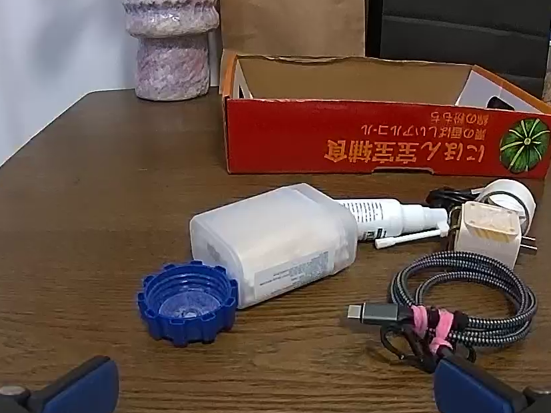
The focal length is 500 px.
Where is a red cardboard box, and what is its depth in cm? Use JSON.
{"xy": [356, 116], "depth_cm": 41.7}
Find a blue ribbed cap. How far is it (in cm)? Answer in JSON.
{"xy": [186, 302], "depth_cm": 26.4}
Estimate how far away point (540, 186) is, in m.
0.449
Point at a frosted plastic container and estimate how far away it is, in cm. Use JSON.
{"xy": [282, 239], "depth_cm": 28.2}
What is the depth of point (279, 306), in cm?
28.5
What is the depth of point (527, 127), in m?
0.428
